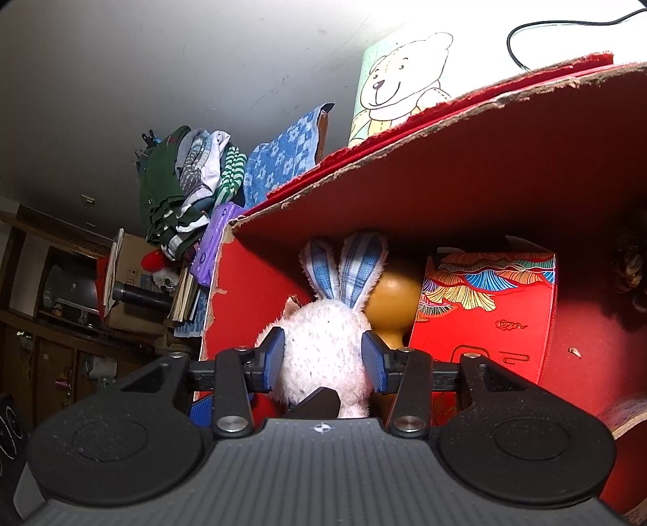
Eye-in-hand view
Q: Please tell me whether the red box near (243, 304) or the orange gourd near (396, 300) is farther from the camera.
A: The red box.
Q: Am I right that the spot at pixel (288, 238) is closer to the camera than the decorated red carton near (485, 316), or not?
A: Nope.
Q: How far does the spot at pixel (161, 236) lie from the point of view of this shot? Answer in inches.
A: Around 23.6 in.
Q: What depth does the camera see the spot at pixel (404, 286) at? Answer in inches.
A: Around 6.9 in.
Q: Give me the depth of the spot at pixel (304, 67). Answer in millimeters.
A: Around 479 mm.
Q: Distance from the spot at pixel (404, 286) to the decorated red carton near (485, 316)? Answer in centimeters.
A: Around 5.4 cm.
